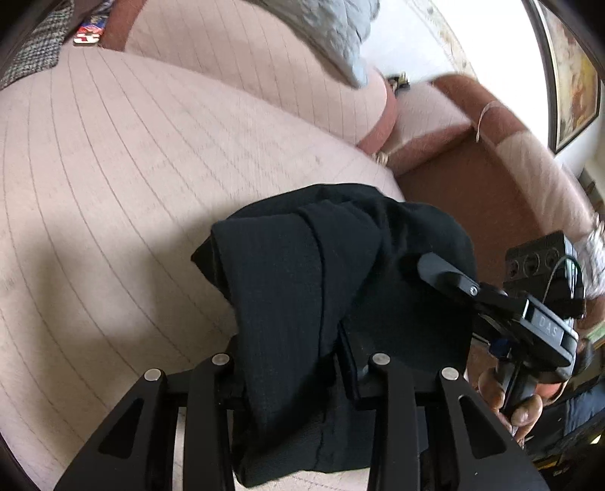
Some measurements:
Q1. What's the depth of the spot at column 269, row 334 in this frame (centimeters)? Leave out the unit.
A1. 8.6

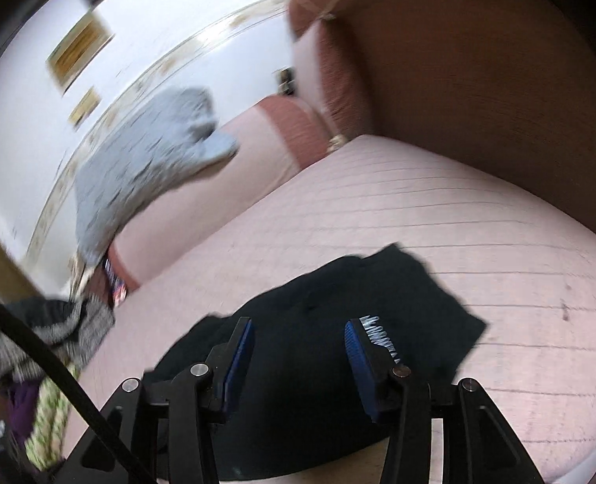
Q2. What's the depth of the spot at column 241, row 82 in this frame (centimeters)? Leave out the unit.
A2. 73.0

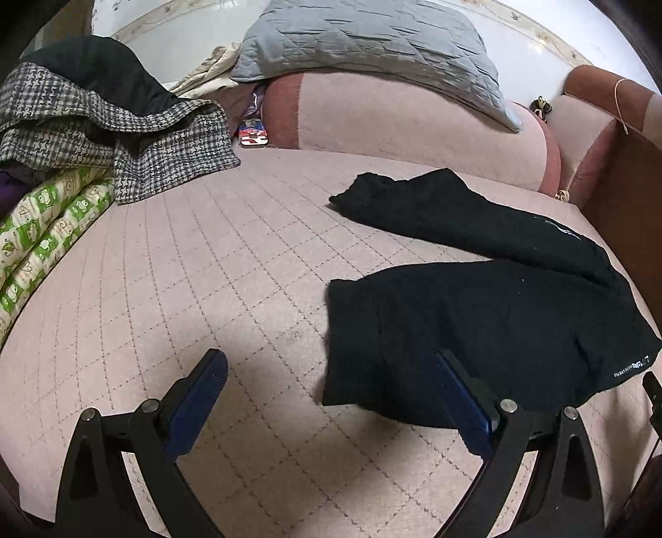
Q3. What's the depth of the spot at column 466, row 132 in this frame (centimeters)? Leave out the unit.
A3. 44.0

